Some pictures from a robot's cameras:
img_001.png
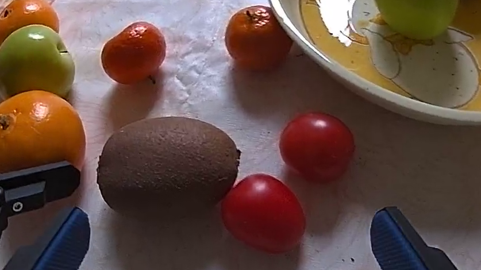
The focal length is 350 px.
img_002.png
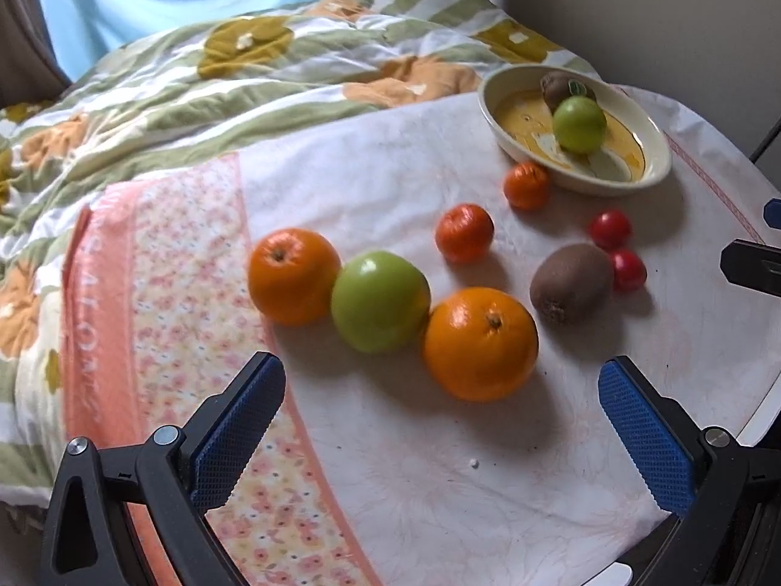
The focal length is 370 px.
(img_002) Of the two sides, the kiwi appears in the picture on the right.
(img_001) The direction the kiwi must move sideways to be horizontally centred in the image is right.
